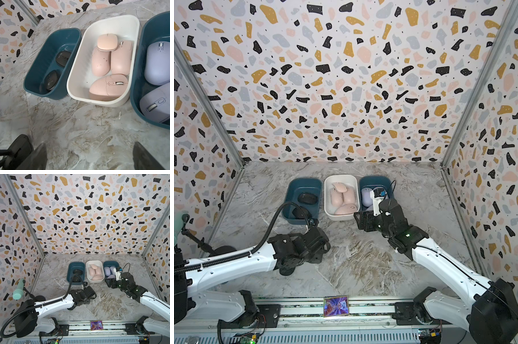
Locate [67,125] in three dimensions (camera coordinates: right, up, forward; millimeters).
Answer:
(-47, -106, 324)

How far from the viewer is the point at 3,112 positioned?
0.49 metres

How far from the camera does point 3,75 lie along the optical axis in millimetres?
667

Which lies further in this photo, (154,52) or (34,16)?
(34,16)

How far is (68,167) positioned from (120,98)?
0.658 feet

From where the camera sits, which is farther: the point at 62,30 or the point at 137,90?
the point at 62,30

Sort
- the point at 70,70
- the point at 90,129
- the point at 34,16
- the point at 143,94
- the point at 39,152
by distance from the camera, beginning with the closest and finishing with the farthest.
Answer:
the point at 39,152 → the point at 143,94 → the point at 90,129 → the point at 70,70 → the point at 34,16

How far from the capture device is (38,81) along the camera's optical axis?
0.43 metres

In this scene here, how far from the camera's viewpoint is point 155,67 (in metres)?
0.24

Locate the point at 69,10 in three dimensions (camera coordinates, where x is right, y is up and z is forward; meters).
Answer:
(-0.079, 0.361, 0.589)

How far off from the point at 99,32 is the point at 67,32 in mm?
127

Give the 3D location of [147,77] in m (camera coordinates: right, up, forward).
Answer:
(0.147, 0.015, 0.258)

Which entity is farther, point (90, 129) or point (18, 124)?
point (18, 124)

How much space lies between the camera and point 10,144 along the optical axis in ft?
1.30

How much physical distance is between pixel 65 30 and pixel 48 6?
318mm

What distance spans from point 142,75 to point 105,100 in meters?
0.11

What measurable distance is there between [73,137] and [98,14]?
45.0 cm

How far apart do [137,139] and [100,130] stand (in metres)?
0.09

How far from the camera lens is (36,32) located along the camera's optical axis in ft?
2.19

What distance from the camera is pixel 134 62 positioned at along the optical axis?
23.6 cm

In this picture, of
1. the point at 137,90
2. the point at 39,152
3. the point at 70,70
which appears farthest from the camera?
the point at 70,70

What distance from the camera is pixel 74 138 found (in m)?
0.30

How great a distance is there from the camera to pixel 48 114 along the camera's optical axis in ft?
1.22
